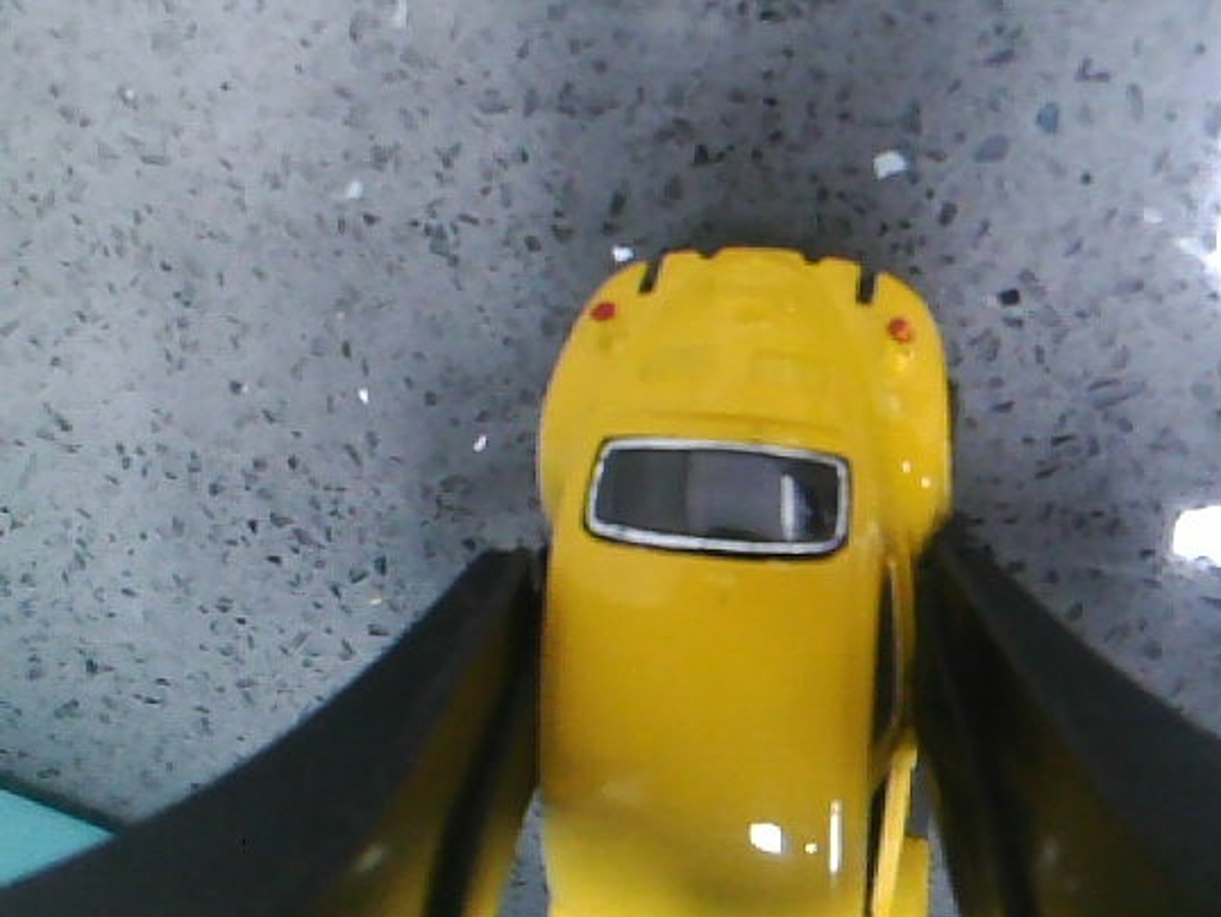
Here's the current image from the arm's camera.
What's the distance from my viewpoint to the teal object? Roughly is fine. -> 7 inches
